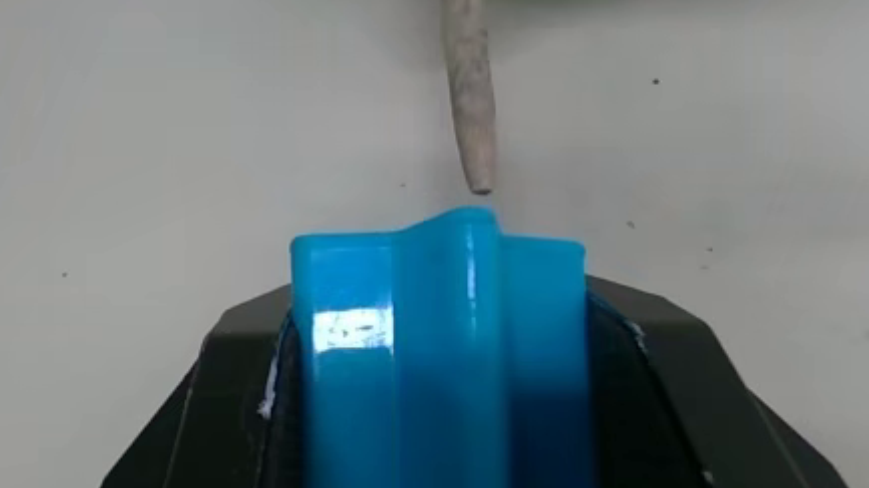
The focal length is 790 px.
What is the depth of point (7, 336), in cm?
10.5
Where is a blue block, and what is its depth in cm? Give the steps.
Pixel: (442, 328)
Edge pixels: (304, 371), (587, 357)
Size in the image = √((587 − 304)² + (371 − 357)²) = 283 px
Physical size ≈ 2.9 cm
Distance from the camera = focal length × physical size / size in the image = 790 × 2.9 / 283 = 8.1 cm
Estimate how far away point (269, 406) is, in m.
0.07
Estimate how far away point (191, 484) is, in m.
0.06
